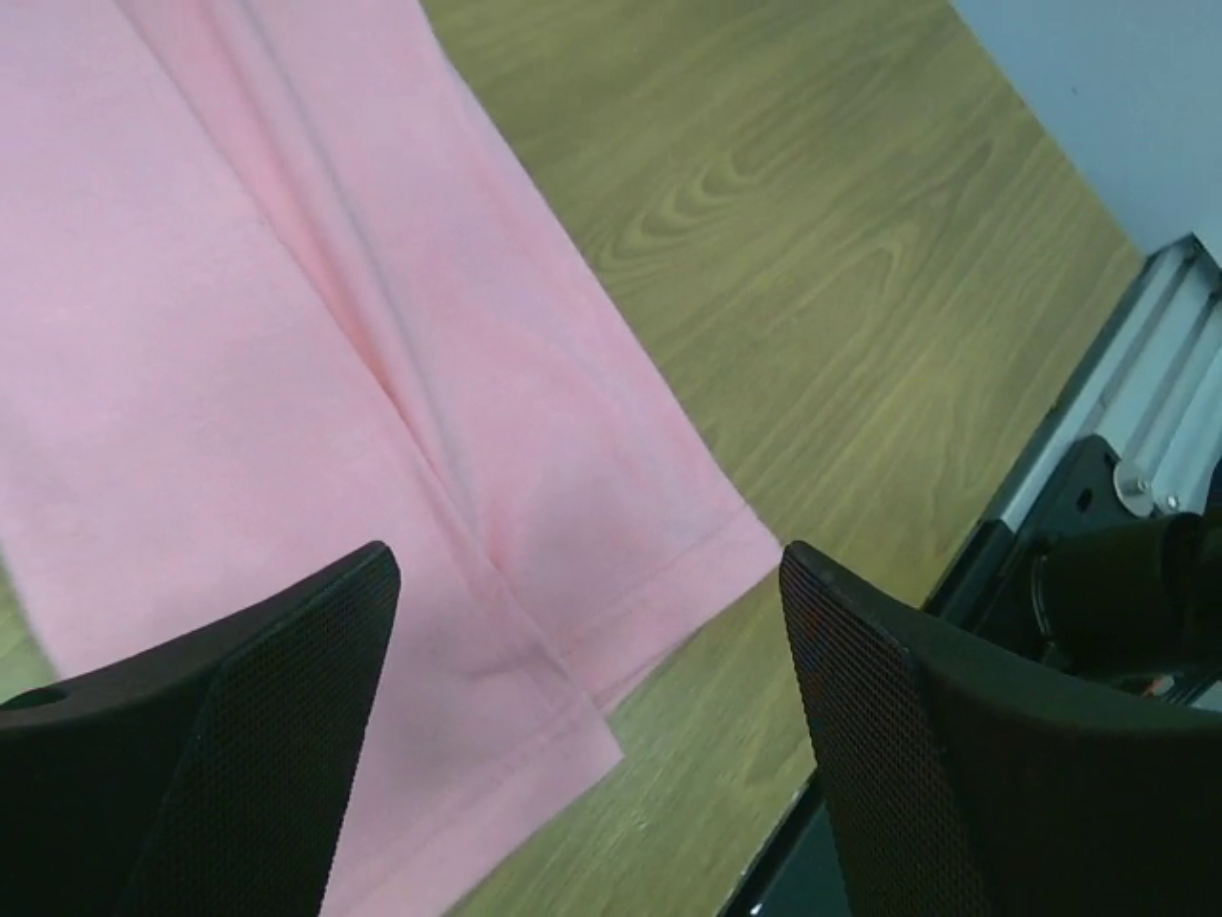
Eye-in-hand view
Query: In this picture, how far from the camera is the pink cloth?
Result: 0.227m
